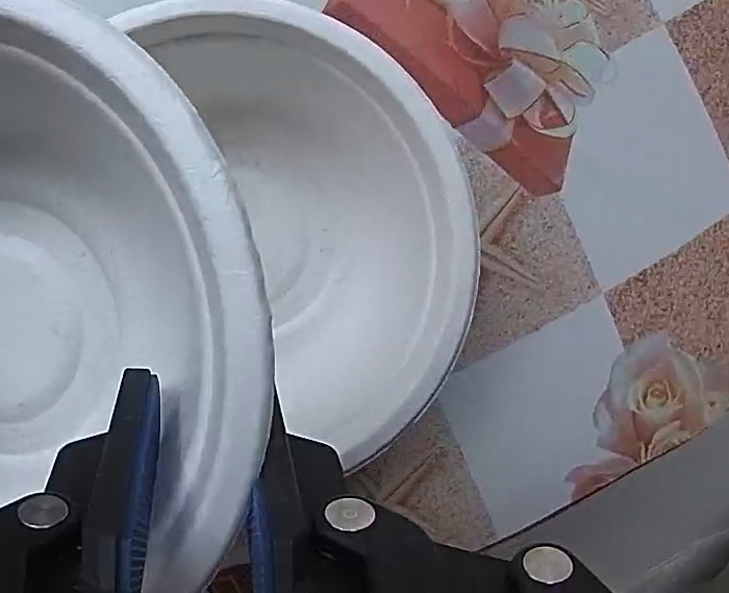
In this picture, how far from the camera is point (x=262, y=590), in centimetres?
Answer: Point (x=262, y=590) sits about 7.5 centimetres away.
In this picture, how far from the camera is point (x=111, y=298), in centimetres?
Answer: Point (x=111, y=298) sits about 12.7 centimetres away.
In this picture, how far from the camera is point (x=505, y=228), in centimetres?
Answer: Point (x=505, y=228) sits about 19.7 centimetres away.
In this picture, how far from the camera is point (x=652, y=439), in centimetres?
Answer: Point (x=652, y=439) sits about 20.7 centimetres away.
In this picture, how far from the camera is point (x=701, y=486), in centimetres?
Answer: Point (x=701, y=486) sits about 21.3 centimetres away.
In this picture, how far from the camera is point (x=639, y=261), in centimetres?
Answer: Point (x=639, y=261) sits about 19.7 centimetres away.
